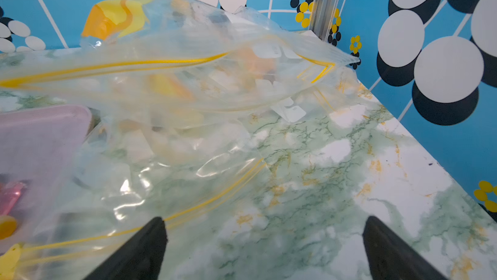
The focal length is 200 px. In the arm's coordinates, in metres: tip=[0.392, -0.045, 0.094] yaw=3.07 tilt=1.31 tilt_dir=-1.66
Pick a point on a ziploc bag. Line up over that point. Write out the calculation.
Ziploc bag: pixel (187, 179)
Spot straight below the gripper: (251, 274)
Error right in the image ≈ -0.063 m
Error up in the image ≈ 0.067 m
Image right, in the arm's axes = (cos(yaw), sin(yaw)) = (cos(3.07), sin(3.07)) = (-0.997, 0.072)
Image up, in the arm's axes = (-sin(yaw), cos(yaw)) = (-0.072, -0.997)
Move = error right × image right + error up × image up = -0.063 × (-0.997, 0.072) + 0.067 × (-0.072, -0.997) = (0.058, -0.071) m
Goal = tip + move = (0.392, -0.045) + (0.058, -0.071) = (0.450, -0.116) m
Distance to move = √(0.058² + (-0.071)²) = 0.092 m
Lined up to begin with (within 0.02 m)? 0.092 ≥ 0.02, so no
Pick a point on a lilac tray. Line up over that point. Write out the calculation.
Lilac tray: pixel (22, 145)
Spot straight below the gripper: (251, 274)
Error right in the image ≈ -0.231 m
Error up in the image ≈ 0.091 m
Image right, in the arm's axes = (cos(yaw), sin(yaw)) = (cos(3.07), sin(3.07)) = (-0.997, 0.072)
Image up, in the arm's axes = (-sin(yaw), cos(yaw)) = (-0.072, -0.997)
Move = error right × image right + error up × image up = -0.231 × (-0.997, 0.072) + 0.091 × (-0.072, -0.997) = (0.224, -0.107) m
Goal = tip + move = (0.392, -0.045) + (0.224, -0.107) = (0.616, -0.152) m
Distance to move = √(0.224² + (-0.107)²) = 0.248 m
Lined up to begin with (within 0.02 m)? 0.248 ≥ 0.02, so no
